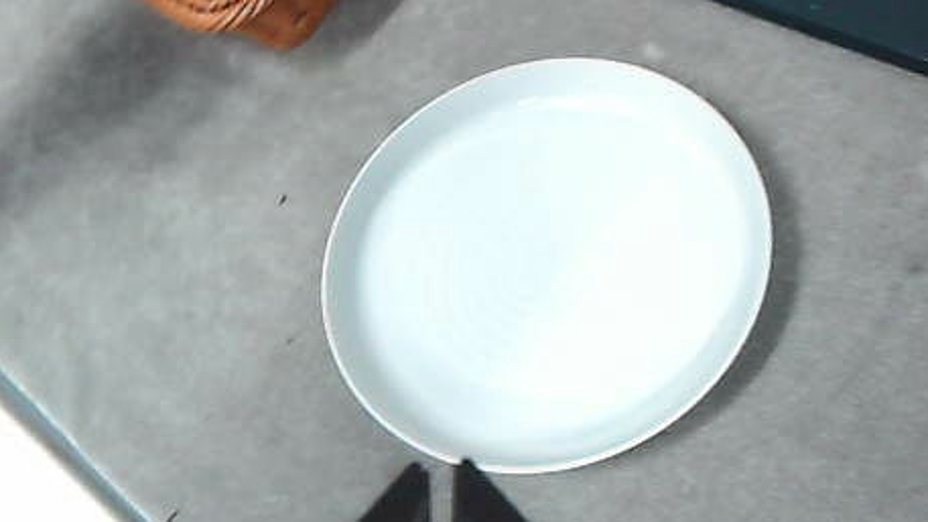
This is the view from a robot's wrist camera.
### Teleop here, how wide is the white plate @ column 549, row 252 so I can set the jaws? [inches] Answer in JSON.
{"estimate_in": 7.2}

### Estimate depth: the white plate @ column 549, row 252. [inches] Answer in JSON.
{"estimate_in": 15.0}

